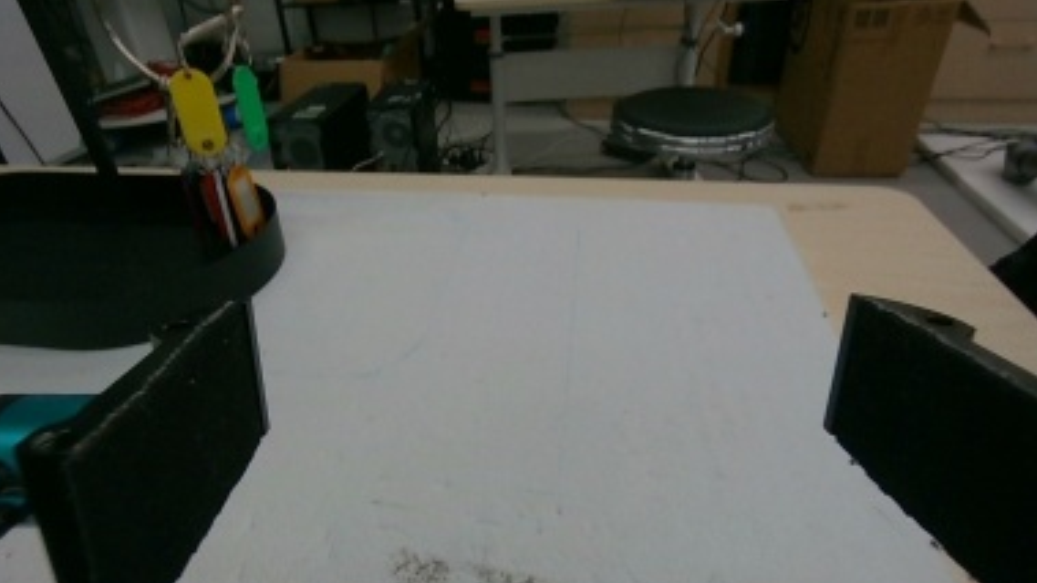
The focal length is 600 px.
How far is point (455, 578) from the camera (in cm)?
19.0
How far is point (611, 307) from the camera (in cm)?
30.9
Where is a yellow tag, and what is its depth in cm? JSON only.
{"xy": [192, 91], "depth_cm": 32.3}
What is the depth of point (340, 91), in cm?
194.5
